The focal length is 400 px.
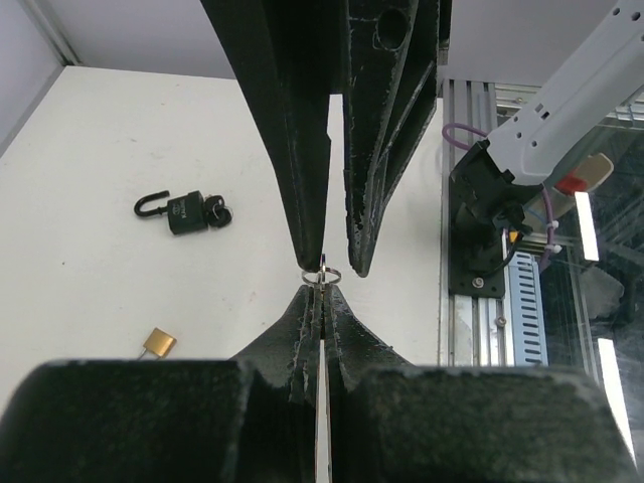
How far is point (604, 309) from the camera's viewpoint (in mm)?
491

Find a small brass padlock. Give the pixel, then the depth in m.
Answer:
(157, 343), 0.469 m

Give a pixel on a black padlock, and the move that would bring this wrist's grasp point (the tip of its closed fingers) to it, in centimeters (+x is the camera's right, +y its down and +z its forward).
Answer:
[188, 213], offset (-18.3, -6.1, 39.1)

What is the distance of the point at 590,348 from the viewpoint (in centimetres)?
46.9

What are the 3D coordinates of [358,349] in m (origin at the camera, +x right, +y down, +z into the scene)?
(0.008, 0.022, 0.084)

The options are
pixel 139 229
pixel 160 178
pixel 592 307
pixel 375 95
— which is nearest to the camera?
pixel 375 95

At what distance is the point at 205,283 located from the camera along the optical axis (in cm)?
51.8

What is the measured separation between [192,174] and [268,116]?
52.3cm

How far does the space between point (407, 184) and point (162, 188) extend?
368mm

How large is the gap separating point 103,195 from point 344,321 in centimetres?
59.9

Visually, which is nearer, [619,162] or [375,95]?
[375,95]

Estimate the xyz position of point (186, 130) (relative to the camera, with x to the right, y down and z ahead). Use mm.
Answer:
(-225, -191, 650)

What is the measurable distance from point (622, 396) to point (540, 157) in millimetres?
293

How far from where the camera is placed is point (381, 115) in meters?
0.111

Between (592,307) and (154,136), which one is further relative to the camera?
(154,136)

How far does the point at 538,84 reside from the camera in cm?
68.1

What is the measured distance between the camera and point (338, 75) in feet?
0.509

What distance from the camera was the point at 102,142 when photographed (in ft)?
2.104

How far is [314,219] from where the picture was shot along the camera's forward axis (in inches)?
5.71
